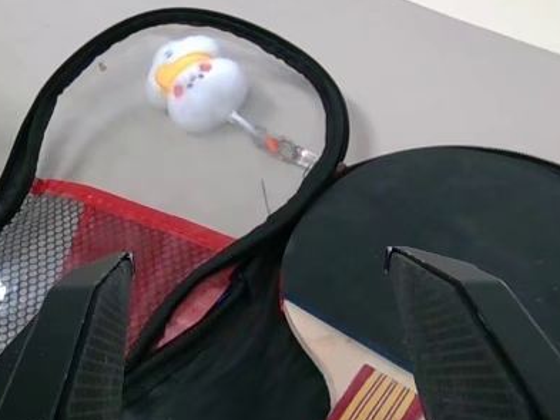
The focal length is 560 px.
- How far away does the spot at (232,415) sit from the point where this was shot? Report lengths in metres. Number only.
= 0.205
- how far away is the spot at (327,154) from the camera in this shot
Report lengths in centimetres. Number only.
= 29.2
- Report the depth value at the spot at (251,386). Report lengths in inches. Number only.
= 8.4
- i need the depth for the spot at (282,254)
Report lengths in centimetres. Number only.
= 25.8
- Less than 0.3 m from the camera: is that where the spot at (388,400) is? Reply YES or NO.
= YES
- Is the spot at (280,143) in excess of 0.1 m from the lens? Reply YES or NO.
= YES
